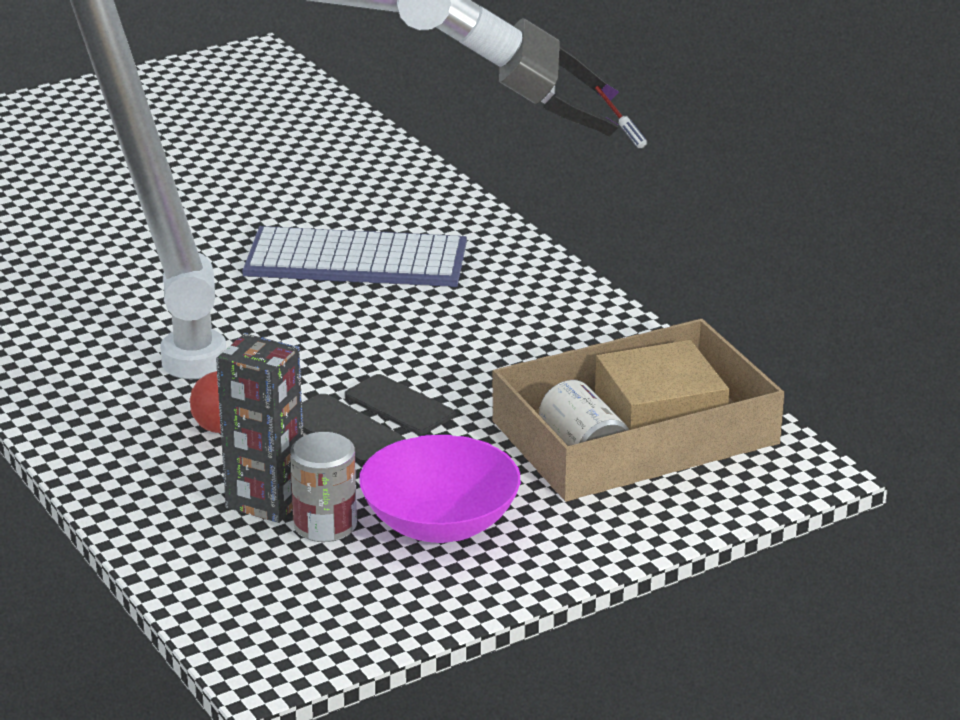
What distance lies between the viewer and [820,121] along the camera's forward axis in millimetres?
5255

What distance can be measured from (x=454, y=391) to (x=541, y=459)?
0.730 ft

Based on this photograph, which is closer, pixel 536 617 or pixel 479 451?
pixel 536 617

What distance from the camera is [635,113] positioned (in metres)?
5.29

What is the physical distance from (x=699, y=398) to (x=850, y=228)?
2033mm

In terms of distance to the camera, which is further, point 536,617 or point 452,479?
point 452,479

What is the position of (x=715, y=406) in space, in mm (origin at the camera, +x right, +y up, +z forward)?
(290, -57, 2878)

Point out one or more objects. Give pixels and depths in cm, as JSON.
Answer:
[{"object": "screwdriver", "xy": [625, 123], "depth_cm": 295.4}]

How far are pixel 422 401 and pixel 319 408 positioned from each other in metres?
0.13

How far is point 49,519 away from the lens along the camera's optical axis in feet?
12.80

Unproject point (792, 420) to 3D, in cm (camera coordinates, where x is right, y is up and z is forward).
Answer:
(39.4, -7.6, 295.1)

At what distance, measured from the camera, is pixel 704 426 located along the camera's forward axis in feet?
9.30

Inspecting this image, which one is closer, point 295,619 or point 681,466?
point 295,619

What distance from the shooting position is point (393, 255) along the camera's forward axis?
3291 millimetres

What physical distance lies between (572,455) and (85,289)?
0.84 metres

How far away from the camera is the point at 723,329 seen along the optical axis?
175.29 inches

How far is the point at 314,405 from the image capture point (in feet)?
9.72

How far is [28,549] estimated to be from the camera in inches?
150.75
